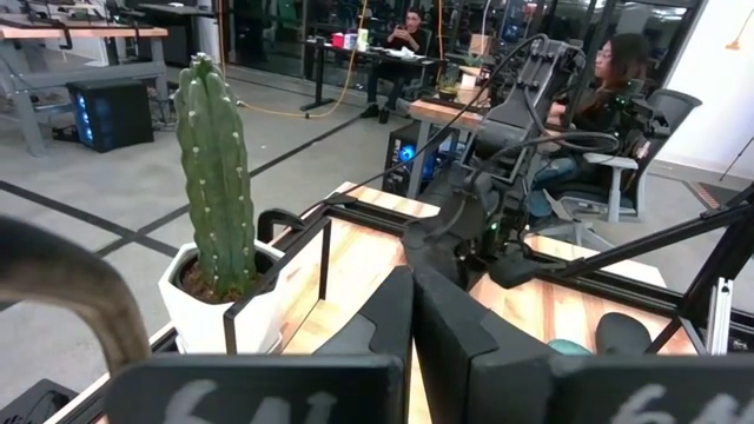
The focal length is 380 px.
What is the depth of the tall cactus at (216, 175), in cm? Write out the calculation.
Real span: about 5.8 cm
Opposite edges: (188, 180), (247, 171)
Span in the image = sqrt((247 - 188)^2 + (180 - 171)^2) = 60 px
Depth = focal length * real span / span in the image = 380 * 5.8 / 60 = 36.7 cm
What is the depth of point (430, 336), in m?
0.08
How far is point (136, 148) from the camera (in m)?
3.34
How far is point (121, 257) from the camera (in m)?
2.04
